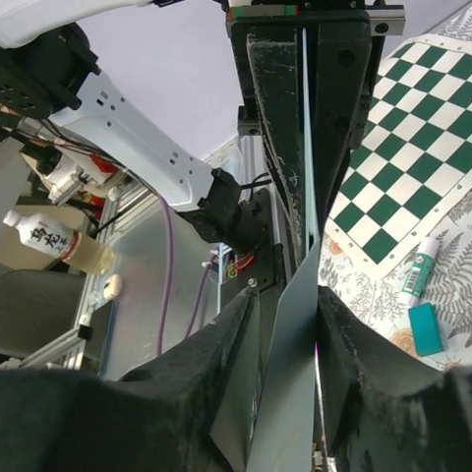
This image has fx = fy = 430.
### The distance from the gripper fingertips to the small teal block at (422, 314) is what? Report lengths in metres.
0.324

